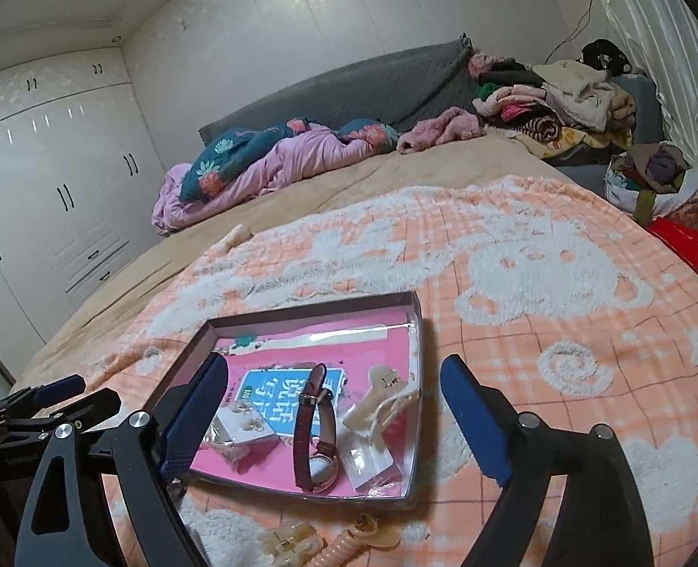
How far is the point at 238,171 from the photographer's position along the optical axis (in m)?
1.44

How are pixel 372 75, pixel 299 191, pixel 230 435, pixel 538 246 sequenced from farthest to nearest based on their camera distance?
pixel 372 75
pixel 299 191
pixel 538 246
pixel 230 435

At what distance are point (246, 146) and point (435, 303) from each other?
1501 millimetres

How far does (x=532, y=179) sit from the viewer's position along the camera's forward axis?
0.55 meters

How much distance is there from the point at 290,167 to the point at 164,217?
2.740 ft

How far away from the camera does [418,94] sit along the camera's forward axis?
5.294 feet

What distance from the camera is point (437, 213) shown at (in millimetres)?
588

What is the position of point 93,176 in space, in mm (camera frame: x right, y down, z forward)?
(-2144, -907, 1712)

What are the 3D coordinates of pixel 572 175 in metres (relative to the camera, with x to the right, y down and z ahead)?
(1.074, -0.505, 1.057)

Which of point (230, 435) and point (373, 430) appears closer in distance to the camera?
point (373, 430)

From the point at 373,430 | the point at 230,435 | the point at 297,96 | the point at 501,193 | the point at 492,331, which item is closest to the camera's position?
the point at 373,430

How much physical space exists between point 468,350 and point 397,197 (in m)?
0.54

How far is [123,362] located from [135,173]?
8.599 feet

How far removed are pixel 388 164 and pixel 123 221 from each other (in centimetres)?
231.0

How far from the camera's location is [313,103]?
1.80m

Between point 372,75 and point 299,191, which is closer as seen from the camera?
point 299,191

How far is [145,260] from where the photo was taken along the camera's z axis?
48.19 inches

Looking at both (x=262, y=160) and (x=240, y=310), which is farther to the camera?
(x=262, y=160)

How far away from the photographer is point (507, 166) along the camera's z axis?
28.67 inches

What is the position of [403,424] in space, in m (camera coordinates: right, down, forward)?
(0.046, 0.115, 0.223)

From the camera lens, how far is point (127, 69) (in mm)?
1857

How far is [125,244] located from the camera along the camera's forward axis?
204.9 centimetres

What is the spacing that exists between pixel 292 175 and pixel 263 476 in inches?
56.42
